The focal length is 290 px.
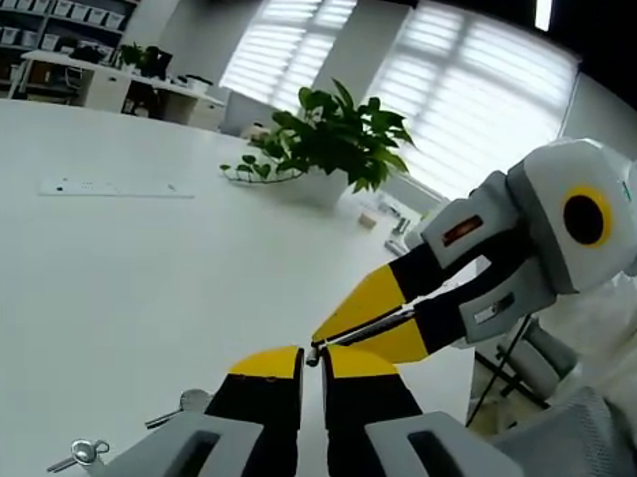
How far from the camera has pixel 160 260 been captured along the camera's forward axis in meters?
0.307

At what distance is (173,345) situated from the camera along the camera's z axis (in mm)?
222

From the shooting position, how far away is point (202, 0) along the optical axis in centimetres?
366.6

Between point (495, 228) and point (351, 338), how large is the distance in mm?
92

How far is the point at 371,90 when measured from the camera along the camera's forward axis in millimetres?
2433

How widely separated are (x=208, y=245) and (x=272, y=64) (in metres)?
3.530

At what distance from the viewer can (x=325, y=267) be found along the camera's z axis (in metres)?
0.513

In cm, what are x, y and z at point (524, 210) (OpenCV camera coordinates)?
(10.9, -1.3, 12.4)

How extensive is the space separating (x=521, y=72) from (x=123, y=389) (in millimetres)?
2867

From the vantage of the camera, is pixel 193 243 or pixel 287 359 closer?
pixel 287 359

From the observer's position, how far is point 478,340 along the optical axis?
12.2cm

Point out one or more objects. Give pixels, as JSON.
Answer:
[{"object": "small silvery looped cotter pin", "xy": [83, 450]}]

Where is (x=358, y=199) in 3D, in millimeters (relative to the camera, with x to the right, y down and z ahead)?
(175, -170, 1250)

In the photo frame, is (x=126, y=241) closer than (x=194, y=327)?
No

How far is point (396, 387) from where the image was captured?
7.8 cm

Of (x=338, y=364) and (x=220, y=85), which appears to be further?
(x=220, y=85)

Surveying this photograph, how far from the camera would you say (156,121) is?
0.855m

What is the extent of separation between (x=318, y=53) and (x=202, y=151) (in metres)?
2.711
